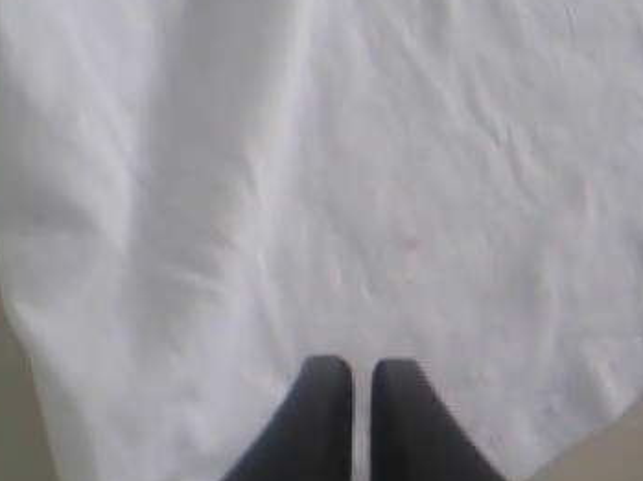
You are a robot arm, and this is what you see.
point column 422, row 271 camera distance ... 28.1 centimeters
point column 369, row 128 camera distance ... 27.7 centimeters
point column 234, row 122 camera distance ... 25.3 centimeters
point column 435, row 290 camera distance ... 28.3 centimeters
